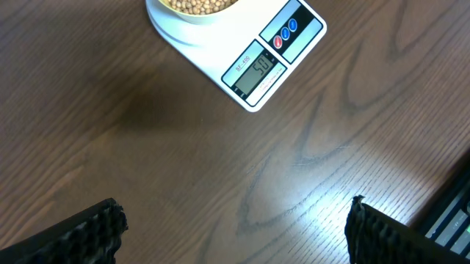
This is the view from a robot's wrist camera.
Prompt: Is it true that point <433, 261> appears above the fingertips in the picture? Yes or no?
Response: no

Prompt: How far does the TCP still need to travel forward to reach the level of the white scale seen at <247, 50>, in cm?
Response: approximately 24.0 centimetres

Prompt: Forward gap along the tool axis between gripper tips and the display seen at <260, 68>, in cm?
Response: approximately 23.3 centimetres

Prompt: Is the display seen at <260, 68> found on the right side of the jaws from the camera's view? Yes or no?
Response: yes

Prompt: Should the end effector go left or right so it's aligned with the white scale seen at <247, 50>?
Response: right

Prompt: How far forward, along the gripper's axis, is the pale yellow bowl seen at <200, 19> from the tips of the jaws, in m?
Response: approximately 0.205 metres

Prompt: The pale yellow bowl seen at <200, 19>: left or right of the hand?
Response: left

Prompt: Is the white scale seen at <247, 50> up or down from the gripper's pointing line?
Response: up

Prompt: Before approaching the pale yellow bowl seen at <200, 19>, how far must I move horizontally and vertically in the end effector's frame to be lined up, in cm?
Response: 3.8 centimetres left, then 6.9 centimetres up

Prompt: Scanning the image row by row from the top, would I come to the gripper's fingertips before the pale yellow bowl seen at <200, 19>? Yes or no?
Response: no

